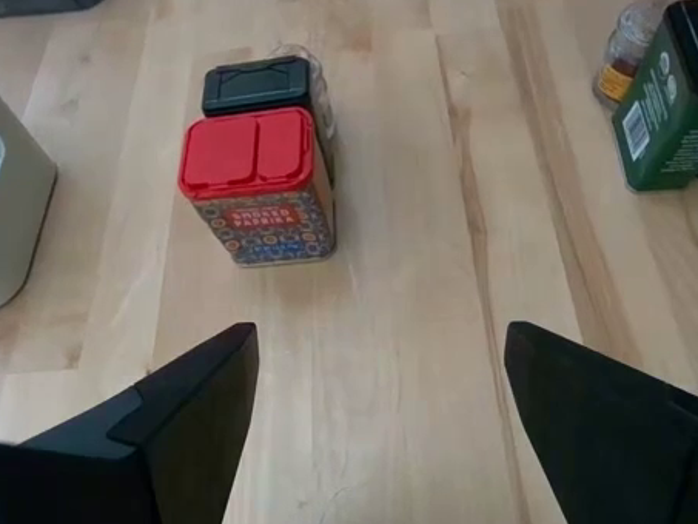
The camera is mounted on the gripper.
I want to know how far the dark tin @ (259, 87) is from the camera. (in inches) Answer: 10.0 inches
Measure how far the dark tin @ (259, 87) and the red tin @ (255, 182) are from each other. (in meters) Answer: 0.057 meters
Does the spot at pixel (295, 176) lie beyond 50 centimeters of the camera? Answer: no
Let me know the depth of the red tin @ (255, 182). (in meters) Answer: 0.231 meters
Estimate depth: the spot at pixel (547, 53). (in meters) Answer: 0.346 meters
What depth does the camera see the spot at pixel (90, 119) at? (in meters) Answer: 0.376 meters
